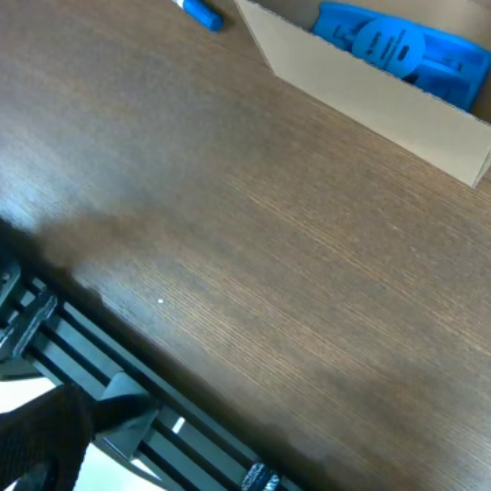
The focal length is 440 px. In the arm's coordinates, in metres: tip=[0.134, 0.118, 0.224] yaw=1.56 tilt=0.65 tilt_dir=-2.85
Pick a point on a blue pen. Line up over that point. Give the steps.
Blue pen: at (216, 22)
Going straight down, the gripper lands at: (374, 350)
Error right in the picture ≈ -0.133 m
Error up in the picture ≈ 0.283 m
Picture right, in the arm's axes = (cos(yaw), sin(yaw)) = (cos(1.56), sin(1.56)) = (0.011, 1.000)
Picture up, in the arm's axes = (-sin(yaw), cos(yaw)) = (-1.000, 0.011)
Move = error right × picture right + error up × picture up = -0.133 × (0.011, 1.000) + 0.283 × (-1.000, 0.011) = (-0.284, -0.130) m
New position = tip + move = (0.134, 0.118) + (-0.284, -0.130) = (-0.150, -0.012) m
Distance to move = √((-0.284)² + (-0.130)²) = 0.312 m
Lined up before moving (within 0.02 m)? 0.312 ≥ 0.02, so no
